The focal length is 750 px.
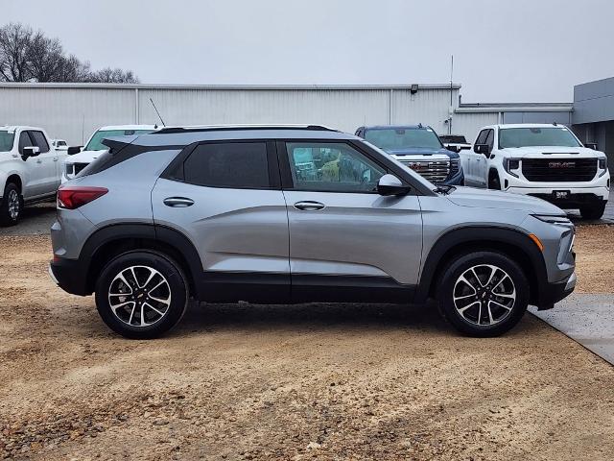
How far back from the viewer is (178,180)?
6.29m

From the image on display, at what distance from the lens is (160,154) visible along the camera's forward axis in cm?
639

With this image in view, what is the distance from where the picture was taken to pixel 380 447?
401 cm

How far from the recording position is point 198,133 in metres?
6.51

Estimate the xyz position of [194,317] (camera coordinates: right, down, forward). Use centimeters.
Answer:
(-107, 82, 714)

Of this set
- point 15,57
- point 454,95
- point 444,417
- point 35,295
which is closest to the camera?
point 444,417

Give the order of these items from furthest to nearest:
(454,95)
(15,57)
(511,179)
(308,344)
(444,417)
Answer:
(15,57)
(454,95)
(511,179)
(308,344)
(444,417)

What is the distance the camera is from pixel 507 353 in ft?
19.1

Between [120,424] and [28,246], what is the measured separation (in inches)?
349

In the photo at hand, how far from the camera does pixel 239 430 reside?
424cm

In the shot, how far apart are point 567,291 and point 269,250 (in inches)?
99.2

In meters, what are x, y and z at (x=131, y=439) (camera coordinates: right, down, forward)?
(-0.96, 1.14, 4.12)

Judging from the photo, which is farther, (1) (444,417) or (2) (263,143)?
(2) (263,143)

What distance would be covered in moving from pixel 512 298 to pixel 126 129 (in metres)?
11.9

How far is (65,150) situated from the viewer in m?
18.3

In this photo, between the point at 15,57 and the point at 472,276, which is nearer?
the point at 472,276

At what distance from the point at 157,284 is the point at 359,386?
203 cm

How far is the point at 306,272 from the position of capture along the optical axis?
20.2 feet

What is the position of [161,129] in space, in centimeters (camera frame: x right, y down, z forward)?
(-130, -91, 676)

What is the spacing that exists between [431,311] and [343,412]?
303cm

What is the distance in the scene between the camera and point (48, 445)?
4.06 meters

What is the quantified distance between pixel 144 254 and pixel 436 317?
9.17 ft

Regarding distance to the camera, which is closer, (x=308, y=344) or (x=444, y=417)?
(x=444, y=417)
